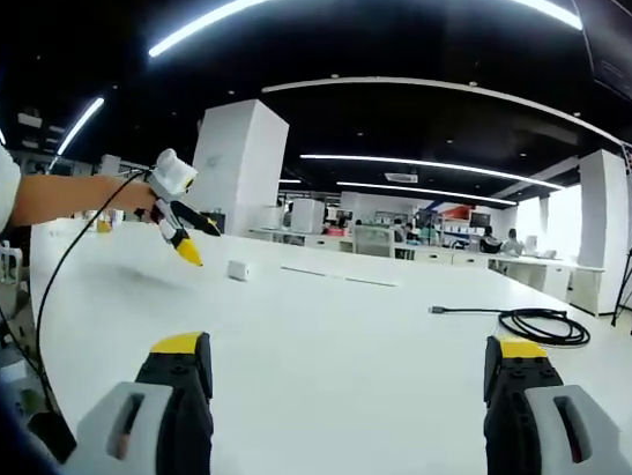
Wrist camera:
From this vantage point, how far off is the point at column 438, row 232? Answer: The point at column 438, row 232 sits about 5.064 m away.
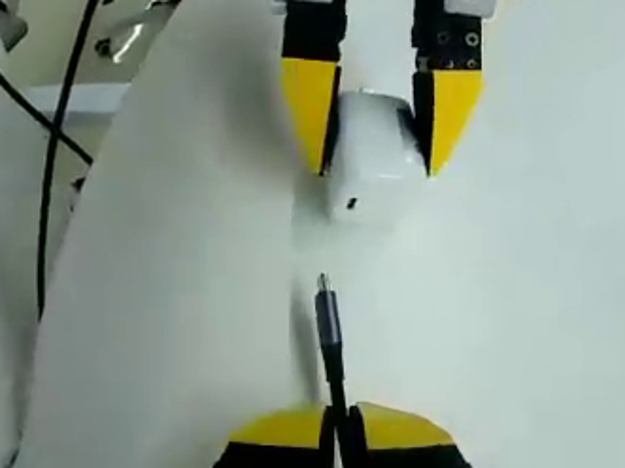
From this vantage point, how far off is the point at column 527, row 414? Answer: The point at column 527, row 414 sits about 0.138 m away.
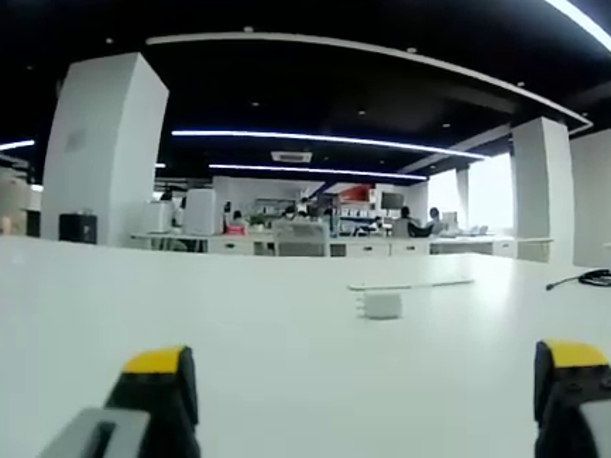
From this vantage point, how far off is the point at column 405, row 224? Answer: The point at column 405, row 224 sits about 3.651 m away.
